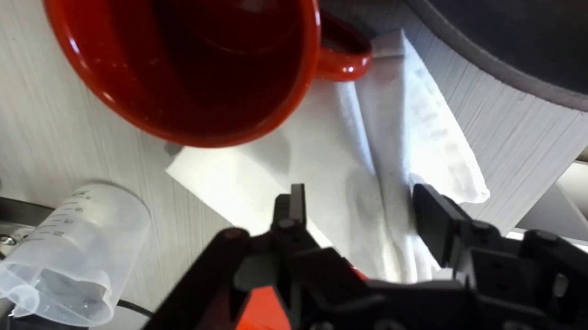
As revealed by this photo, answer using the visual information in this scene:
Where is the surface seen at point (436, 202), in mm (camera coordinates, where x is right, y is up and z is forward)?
(62, -16, 147)

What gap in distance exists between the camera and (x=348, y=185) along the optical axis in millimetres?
196

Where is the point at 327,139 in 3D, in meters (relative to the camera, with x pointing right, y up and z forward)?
(0.018, 0.014, 0.188)

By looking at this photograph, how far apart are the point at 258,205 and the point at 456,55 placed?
15.4 cm

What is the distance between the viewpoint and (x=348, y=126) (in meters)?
0.175

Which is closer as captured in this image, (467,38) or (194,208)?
(467,38)

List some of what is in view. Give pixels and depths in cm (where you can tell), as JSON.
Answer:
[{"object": "clear plastic cup", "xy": [85, 244]}, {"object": "white towel", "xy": [332, 151], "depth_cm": 19.1}, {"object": "red mug", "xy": [192, 82], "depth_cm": 16.6}]

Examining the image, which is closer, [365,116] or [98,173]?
[365,116]

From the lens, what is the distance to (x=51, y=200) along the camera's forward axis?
303 mm

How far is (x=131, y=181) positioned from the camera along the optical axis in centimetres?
27.5

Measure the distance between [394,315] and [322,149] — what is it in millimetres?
126

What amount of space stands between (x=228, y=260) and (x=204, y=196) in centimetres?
14.6

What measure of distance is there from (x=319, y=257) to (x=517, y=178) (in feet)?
0.615

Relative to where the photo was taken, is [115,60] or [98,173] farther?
[98,173]

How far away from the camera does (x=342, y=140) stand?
182 millimetres

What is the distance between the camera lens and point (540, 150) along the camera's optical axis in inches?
8.18

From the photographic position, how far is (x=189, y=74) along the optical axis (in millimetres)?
169

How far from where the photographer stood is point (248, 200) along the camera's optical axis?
0.241 m
